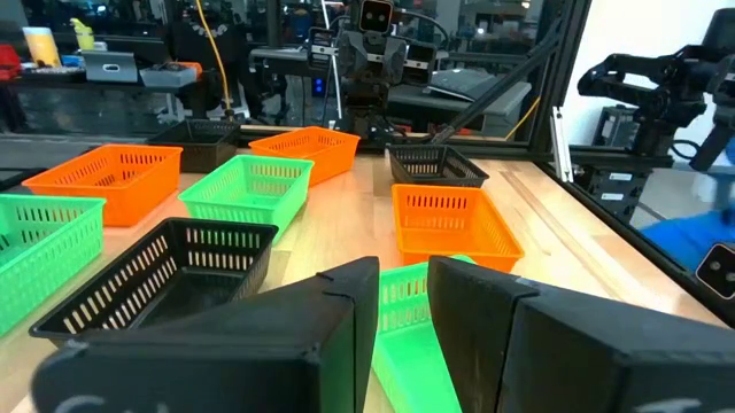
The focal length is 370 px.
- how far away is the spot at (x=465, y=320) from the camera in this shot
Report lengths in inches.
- Approx. 3.1 inches
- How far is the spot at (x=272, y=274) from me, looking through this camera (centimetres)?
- Approx. 39.0 centimetres
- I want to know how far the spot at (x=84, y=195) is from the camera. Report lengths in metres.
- Approx. 0.415 metres
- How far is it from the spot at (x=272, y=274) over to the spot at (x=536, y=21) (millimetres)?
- Approx. 3439 millimetres
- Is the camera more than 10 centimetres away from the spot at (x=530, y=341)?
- No
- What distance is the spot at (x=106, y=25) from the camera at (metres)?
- Approx. 2.473 metres
